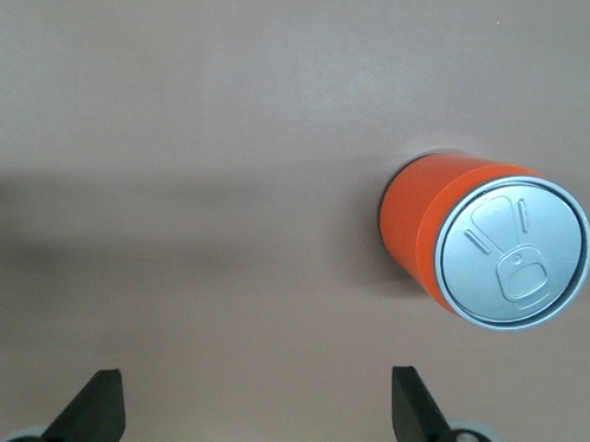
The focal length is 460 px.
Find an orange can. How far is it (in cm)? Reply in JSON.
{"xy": [489, 235], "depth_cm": 45.3}
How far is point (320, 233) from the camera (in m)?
0.660
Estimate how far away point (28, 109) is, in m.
0.615
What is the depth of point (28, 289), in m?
0.664
